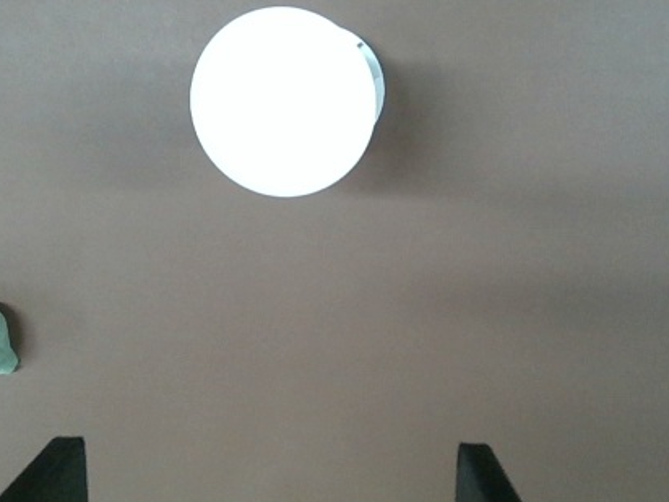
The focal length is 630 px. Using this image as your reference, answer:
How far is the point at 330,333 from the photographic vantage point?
0.663 meters

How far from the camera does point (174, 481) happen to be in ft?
2.347

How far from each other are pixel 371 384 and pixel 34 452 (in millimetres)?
398

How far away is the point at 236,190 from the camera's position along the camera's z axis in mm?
631

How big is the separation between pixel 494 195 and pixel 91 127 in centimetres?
40.7

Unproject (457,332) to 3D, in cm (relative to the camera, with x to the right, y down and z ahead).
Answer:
(12.6, 8.3, 65.6)

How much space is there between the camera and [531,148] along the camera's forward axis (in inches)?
23.94

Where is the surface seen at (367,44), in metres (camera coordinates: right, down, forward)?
(0.031, -0.195, 0.591)

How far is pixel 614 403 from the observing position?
666 millimetres

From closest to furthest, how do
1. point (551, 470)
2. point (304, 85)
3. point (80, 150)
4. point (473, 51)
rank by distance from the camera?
point (304, 85)
point (473, 51)
point (80, 150)
point (551, 470)

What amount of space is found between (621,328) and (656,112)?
215 mm

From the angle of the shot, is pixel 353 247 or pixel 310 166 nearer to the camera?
pixel 310 166

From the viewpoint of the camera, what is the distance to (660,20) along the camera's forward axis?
1.888 ft

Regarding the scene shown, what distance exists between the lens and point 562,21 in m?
0.579

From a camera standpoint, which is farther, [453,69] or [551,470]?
[551,470]

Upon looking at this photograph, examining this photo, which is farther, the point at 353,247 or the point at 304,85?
the point at 353,247

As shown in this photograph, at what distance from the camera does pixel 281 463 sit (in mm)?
703

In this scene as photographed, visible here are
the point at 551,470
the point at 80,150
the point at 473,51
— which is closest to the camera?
the point at 473,51

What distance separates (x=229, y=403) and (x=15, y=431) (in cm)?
25.6

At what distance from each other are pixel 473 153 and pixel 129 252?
1.195ft

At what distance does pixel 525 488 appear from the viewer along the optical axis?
2.278ft

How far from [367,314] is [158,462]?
29.8cm

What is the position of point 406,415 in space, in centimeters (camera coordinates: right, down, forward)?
(7.7, 17.6, 68.1)
